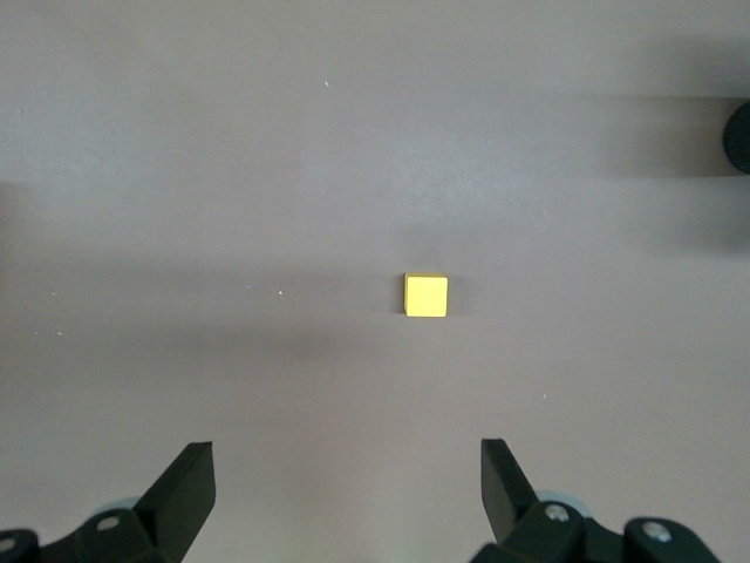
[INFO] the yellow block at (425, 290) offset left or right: right 3 inches
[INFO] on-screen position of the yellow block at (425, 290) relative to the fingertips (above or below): above
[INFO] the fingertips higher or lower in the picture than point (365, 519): higher
